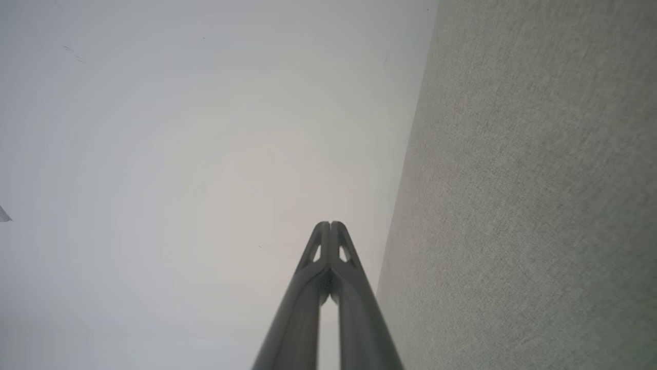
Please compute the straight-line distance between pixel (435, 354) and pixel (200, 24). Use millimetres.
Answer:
598 mm
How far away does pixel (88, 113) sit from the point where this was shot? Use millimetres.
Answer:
475 mm
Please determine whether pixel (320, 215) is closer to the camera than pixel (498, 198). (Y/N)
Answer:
N
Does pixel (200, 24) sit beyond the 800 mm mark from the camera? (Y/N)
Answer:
N
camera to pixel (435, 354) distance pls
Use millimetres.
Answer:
276 mm
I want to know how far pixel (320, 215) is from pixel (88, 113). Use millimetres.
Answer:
522 mm
